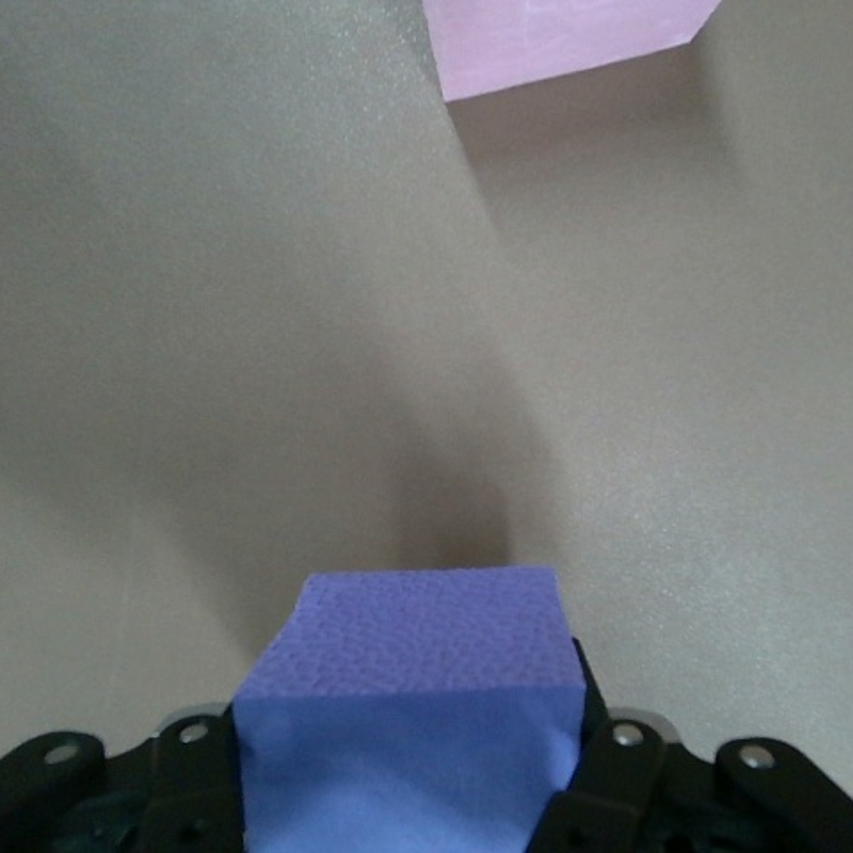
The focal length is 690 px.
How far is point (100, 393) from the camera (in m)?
0.18
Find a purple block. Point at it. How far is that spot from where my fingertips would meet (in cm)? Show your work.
Where the fingertips would meet: pixel (428, 694), depth ≈ 16.4 cm
Purple block: pixel (407, 715), depth ≈ 11.3 cm
Ahead = object depth - fingertip depth = 11.3 - 16.4 = -5.1 cm
Right of the fingertips ≈ 0.0 cm
Down from the fingertips ≈ -1.6 cm
Distance = sqrt(ahead^2 + right^2 + down^2) = sqrt((-5.1)^2 + 0.0^2 + (-1.6)^2) = 5.3 cm
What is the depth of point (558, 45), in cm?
15.3
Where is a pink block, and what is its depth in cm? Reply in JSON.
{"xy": [494, 45], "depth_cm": 14.5}
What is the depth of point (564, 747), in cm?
11.5
